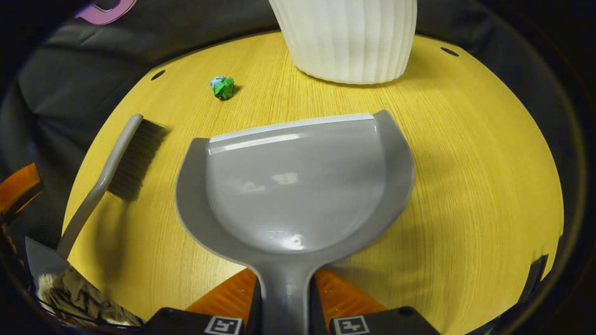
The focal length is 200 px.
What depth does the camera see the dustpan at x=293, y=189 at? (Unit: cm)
17.8 cm

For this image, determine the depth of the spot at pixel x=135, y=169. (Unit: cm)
22.1 cm

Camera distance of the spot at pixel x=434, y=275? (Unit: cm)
11.8 cm

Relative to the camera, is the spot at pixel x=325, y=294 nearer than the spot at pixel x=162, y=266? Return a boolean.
True

